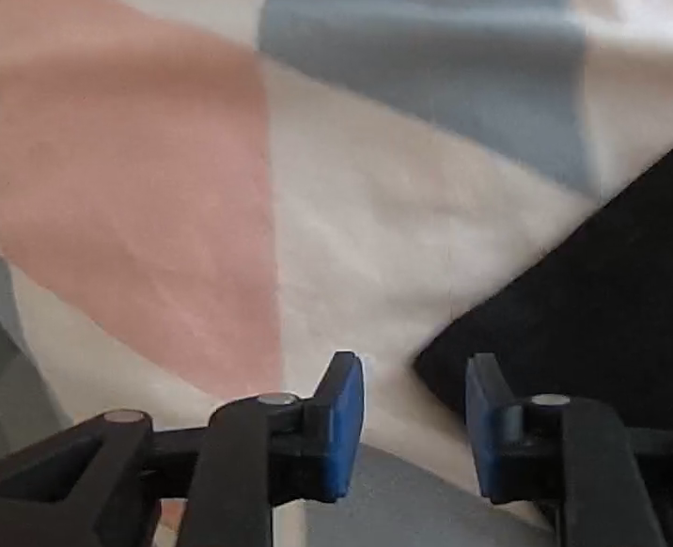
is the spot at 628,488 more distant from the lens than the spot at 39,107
no
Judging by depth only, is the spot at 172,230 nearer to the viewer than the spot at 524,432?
no
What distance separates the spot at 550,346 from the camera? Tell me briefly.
Approximately 8.9 in.
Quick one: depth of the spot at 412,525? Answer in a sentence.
I'd say 8.7 in.
